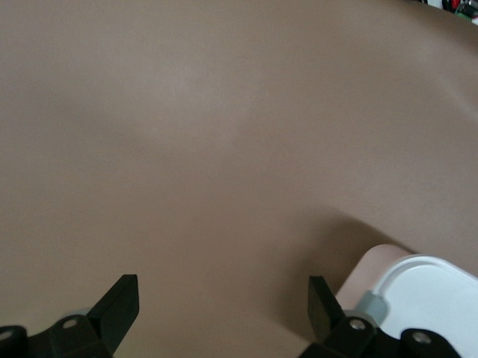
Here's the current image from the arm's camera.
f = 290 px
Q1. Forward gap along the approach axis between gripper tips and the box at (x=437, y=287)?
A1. About 219 millimetres.

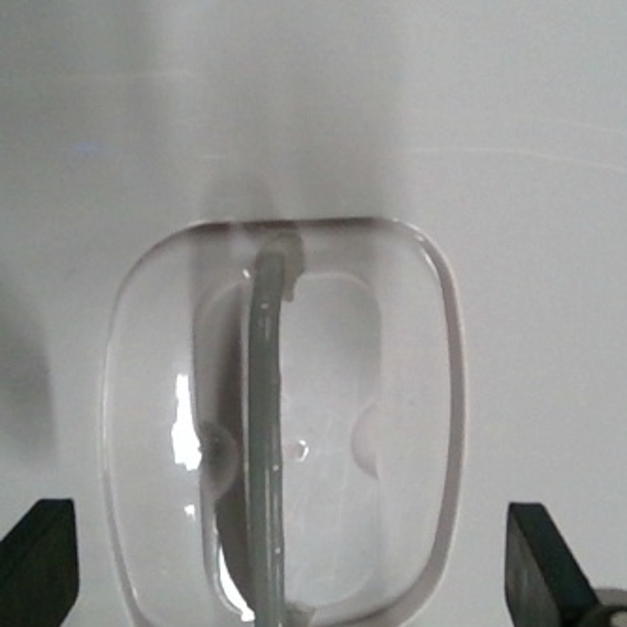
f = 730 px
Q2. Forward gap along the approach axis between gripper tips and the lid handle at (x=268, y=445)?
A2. About 32 millimetres.

